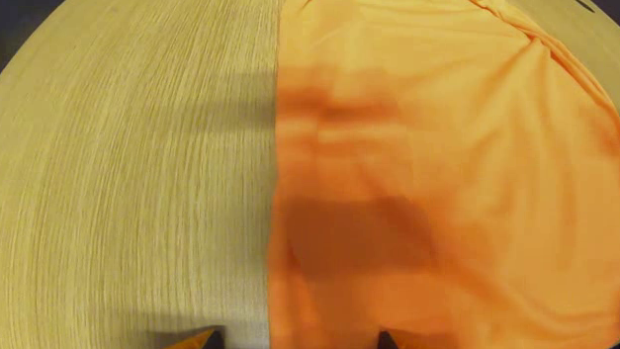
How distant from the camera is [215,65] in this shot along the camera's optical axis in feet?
0.694

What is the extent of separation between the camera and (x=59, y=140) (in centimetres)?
18.8

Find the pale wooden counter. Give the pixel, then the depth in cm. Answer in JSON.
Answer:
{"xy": [105, 164], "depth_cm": 17.6}

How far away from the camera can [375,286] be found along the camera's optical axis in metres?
0.142

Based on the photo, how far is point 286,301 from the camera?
139 millimetres

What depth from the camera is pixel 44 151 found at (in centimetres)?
18.4

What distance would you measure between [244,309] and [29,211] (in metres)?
0.182

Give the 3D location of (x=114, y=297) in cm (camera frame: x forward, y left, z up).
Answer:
(13.9, 11.0, -7.4)

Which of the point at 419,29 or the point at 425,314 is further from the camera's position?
the point at 419,29

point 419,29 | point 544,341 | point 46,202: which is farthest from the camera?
point 419,29

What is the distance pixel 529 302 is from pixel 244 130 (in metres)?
0.202

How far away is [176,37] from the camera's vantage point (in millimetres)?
232

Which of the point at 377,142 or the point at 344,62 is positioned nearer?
the point at 377,142

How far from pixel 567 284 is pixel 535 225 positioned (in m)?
0.050

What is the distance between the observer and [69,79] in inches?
8.70

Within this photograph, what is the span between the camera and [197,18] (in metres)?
0.246

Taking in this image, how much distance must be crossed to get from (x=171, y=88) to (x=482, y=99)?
21.7cm

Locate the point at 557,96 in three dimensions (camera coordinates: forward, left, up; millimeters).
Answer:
(197, -205, 82)
